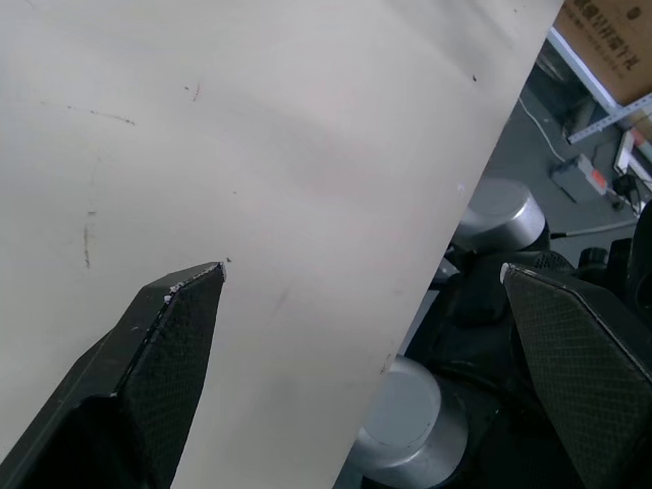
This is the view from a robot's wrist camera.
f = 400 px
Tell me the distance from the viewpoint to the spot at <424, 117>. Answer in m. 0.238 m.
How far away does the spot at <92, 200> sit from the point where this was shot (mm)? 142 mm.
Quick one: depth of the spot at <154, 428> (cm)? 6.4 cm.
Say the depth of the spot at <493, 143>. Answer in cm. 26.1 cm.
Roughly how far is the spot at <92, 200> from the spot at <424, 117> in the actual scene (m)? 0.181 m.
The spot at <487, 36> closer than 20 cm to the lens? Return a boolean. False
